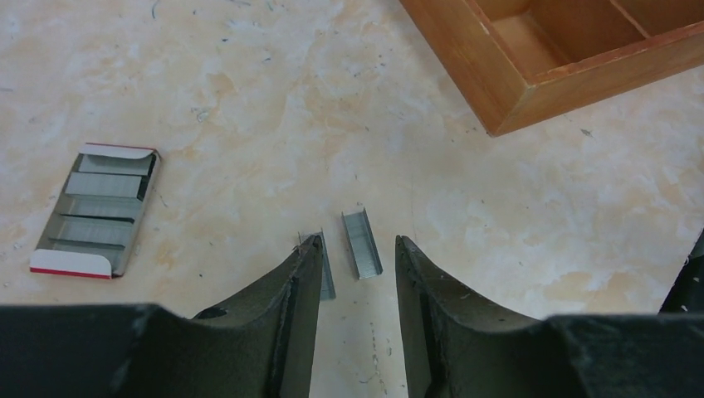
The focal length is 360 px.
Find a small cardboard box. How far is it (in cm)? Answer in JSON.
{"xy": [86, 240], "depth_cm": 17.6}
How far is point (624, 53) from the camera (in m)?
0.20
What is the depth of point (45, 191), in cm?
19.2
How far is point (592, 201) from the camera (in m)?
0.21
